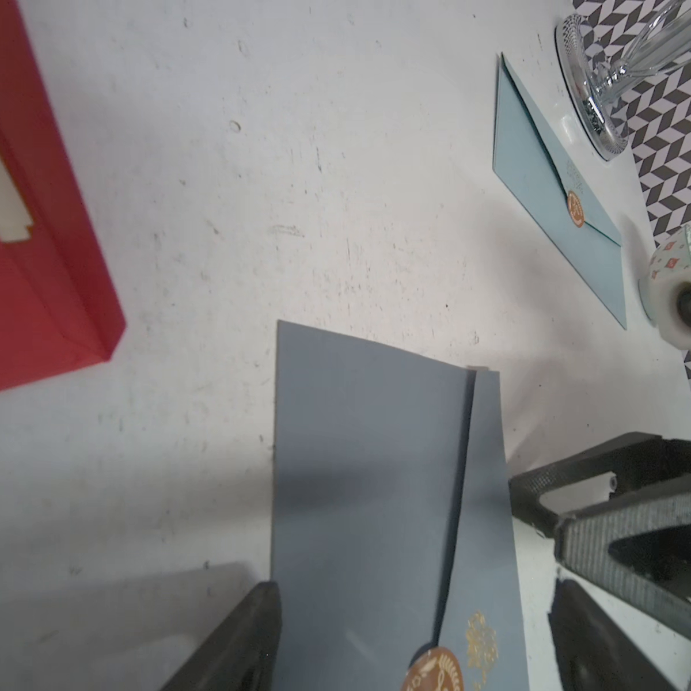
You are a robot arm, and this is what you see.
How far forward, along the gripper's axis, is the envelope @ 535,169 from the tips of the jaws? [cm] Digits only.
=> 27
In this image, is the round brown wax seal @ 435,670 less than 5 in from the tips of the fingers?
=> yes
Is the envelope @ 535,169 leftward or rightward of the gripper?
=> right
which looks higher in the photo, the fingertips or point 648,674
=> the fingertips
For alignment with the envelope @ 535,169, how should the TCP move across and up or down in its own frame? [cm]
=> right by 11, up by 8
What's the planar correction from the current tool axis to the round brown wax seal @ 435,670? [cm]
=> right by 1, down by 6
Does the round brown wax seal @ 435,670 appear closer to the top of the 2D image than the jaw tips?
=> no
